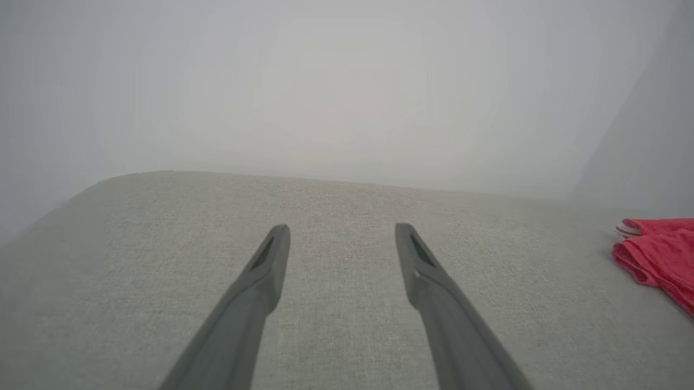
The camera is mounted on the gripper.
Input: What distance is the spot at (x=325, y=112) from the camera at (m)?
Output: It's about 0.510m away.
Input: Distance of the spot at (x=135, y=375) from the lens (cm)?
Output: About 16.1cm from the camera.
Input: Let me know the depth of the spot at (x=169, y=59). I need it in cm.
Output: Its depth is about 43.7cm.
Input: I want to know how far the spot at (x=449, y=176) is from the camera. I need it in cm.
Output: About 61.6cm.
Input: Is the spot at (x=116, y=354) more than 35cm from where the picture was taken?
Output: No.
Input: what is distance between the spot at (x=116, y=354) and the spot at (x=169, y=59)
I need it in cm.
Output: My estimate is 44.4cm.
